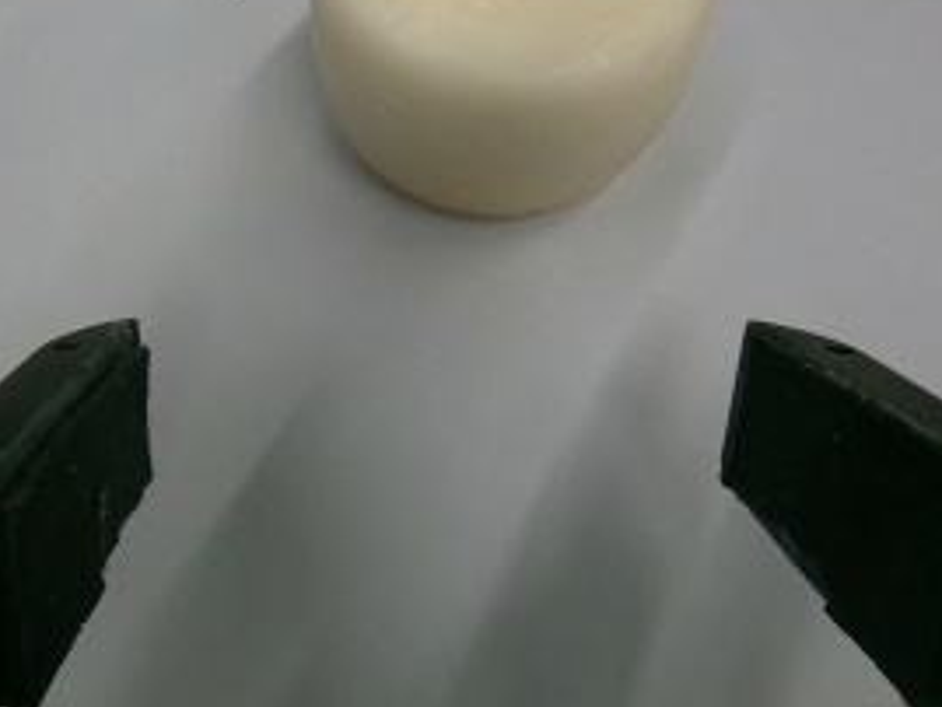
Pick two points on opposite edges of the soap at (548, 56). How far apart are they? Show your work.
Physical span ≈ 5.8 cm
Edges: (316, 56), (695, 56)
Apparent span = 695 − 316 = 379 px
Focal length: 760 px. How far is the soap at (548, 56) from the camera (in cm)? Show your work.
Depth = focal length × physical span / apparent span = 760 × 5.8 / 379 = 11.6 cm
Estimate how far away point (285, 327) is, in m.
0.132
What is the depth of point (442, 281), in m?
0.133
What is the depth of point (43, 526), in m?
0.068
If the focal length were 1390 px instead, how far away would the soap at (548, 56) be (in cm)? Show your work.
Depth = focal length × physical span / apparent span = 1390 × 5.8 / 379 = 21.3 cm
